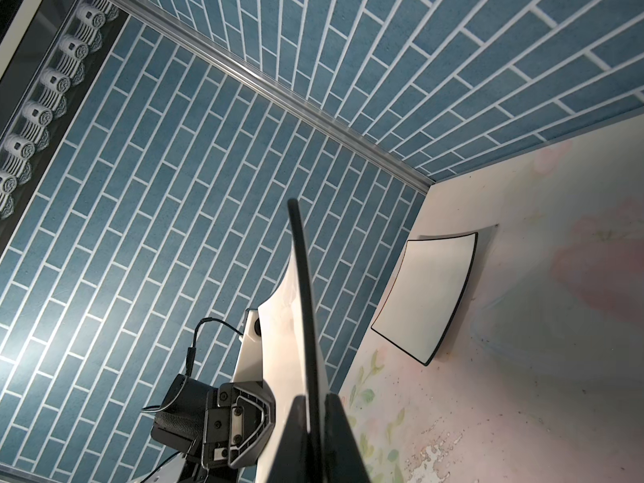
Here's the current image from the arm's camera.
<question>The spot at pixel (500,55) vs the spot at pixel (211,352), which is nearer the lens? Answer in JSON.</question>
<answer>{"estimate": "spot at pixel (500,55)"}</answer>
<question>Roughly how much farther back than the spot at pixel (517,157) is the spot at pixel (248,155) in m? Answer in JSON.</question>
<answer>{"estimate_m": 0.212}</answer>
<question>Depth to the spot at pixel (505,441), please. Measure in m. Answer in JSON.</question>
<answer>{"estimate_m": 0.297}</answer>
